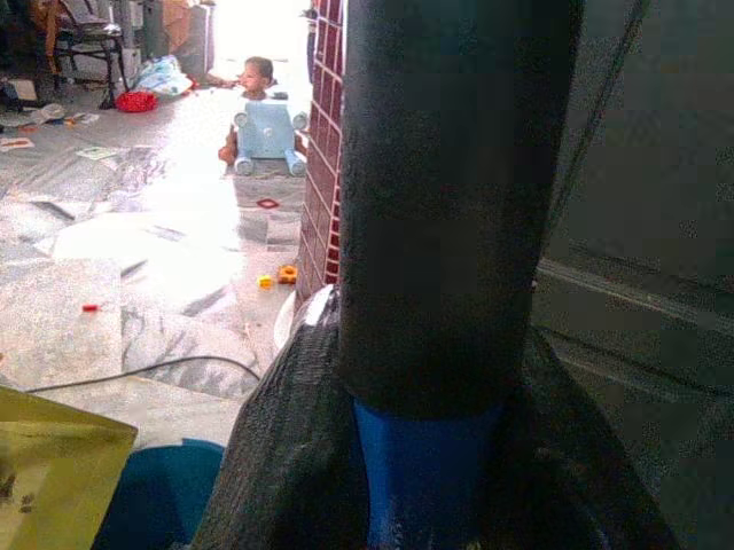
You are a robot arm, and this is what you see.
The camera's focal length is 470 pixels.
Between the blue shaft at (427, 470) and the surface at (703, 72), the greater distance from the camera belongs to the surface at (703, 72).
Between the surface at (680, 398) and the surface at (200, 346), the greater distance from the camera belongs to the surface at (200, 346).
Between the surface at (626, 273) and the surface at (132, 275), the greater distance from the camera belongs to the surface at (132, 275).
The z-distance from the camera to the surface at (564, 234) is 19.0 inches.
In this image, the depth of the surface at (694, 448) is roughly 21.3 inches.
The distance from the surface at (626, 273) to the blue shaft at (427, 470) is 19.4 inches.
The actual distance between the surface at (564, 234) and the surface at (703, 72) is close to 6.9 inches.
